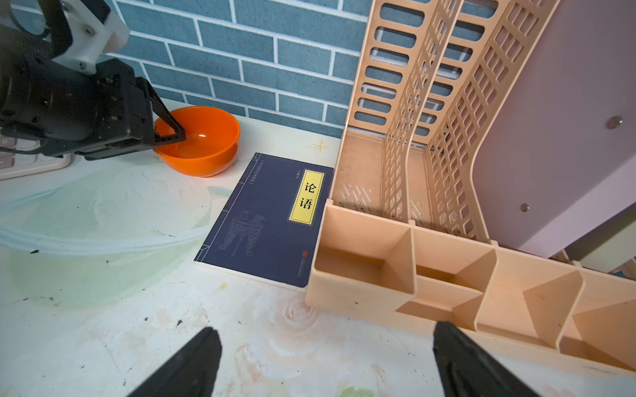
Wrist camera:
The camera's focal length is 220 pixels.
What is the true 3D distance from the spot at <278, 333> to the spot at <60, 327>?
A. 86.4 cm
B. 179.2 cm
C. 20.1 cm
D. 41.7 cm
C.
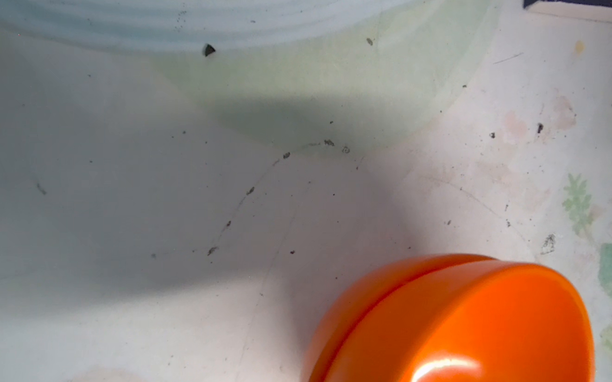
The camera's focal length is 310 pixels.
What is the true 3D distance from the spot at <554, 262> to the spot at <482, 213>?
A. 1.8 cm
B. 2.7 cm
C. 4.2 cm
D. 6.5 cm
D.
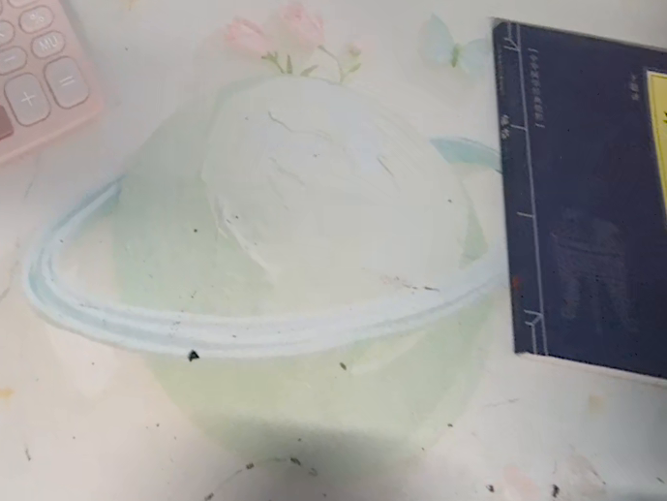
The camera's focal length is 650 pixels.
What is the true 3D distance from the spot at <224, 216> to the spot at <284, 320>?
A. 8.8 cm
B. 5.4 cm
B.
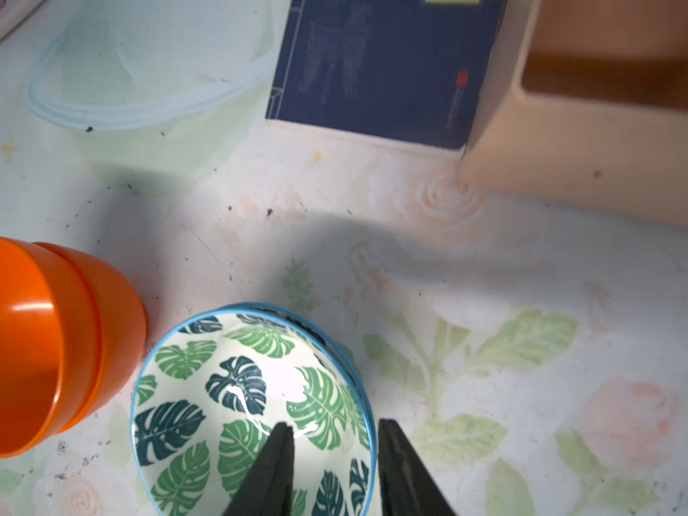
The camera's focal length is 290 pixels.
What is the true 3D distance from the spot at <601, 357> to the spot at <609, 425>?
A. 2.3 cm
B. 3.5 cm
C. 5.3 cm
B.
